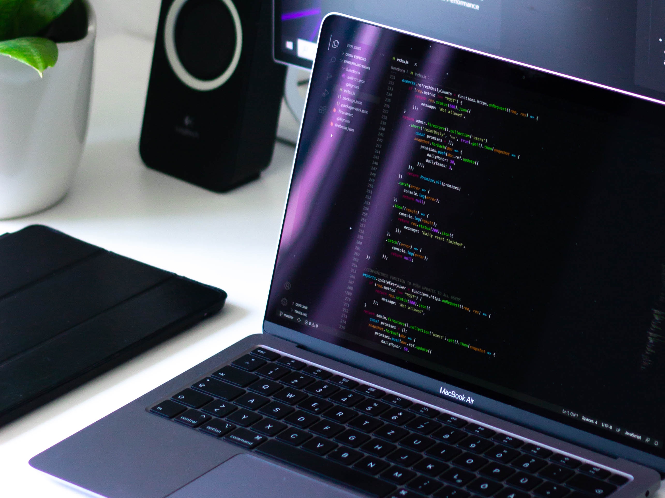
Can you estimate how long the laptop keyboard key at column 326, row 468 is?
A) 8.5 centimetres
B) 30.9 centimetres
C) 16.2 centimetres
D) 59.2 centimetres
A
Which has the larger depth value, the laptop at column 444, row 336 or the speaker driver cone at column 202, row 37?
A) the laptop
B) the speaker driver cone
B
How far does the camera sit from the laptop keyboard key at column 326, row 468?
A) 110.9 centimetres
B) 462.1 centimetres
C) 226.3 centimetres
A
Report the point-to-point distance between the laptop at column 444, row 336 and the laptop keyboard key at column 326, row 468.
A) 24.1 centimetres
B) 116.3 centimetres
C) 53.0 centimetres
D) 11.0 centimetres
D
